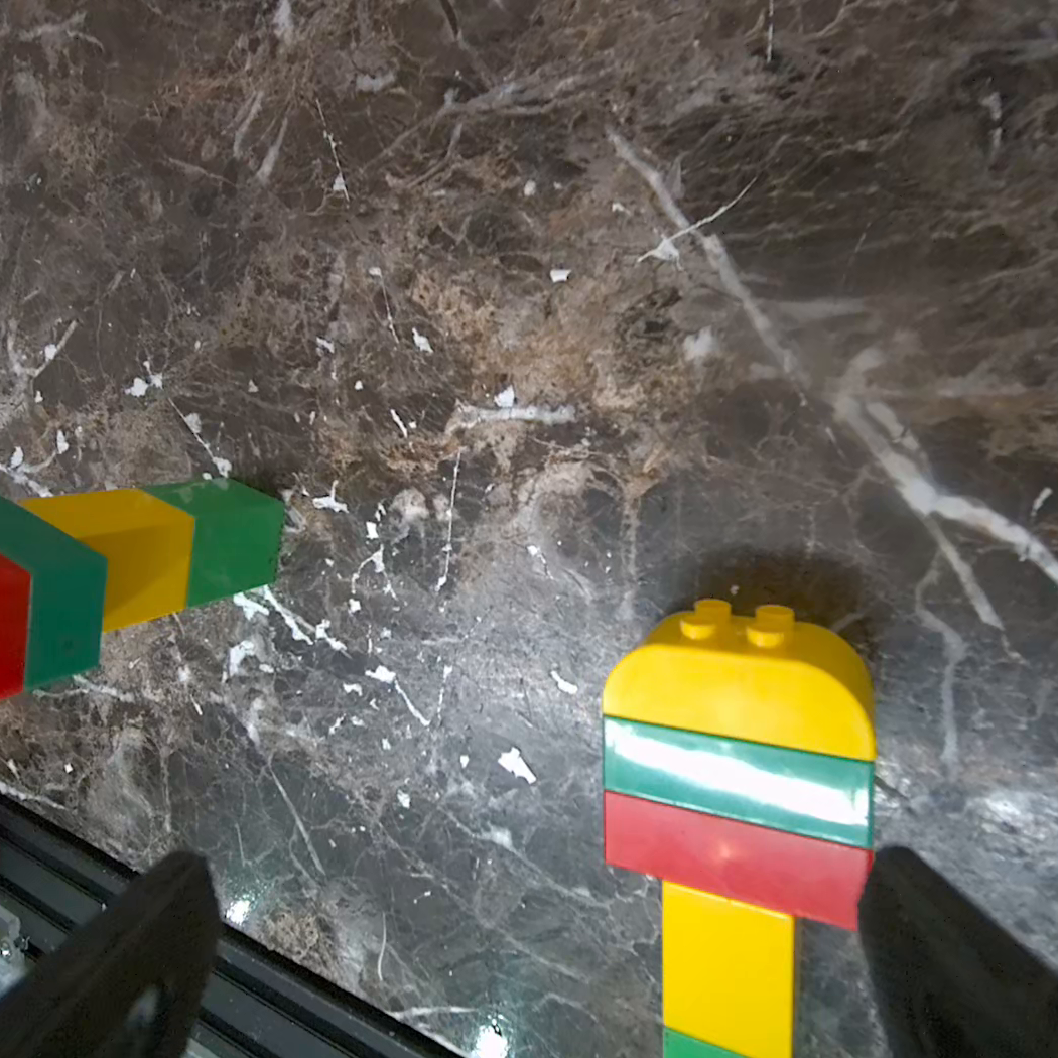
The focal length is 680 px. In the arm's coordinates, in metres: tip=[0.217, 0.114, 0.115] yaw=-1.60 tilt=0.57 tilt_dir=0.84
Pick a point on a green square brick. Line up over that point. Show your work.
Green square brick: at (60, 564)
Going straight down, the gripper lands at: (683, 692)
Offset right in the picture ~ -0.151 m
Offset up in the picture ~ 0.025 m
Picture right, in the arm's axes = (cos(yaw), sin(yaw)) = (cos(-1.60), sin(-1.60)) = (-0.029, -1.000)
Picture up, in the arm's axes = (-sin(yaw), cos(yaw)) = (1.000, -0.029)
Move = offset right * picture right + offset up * picture up = -0.151 * (-0.029, -1.000) + 0.025 * (1.000, -0.029) = (0.029, 0.150) m
New position = tip + move = (0.217, 0.114) + (0.029, 0.150) = (0.246, 0.264) m
Length of the move = sqrt(0.029**2 + 0.150**2) = 0.153 m
Lined up to begin with (within 0.02 m)? 0.153 >= 0.02, so no
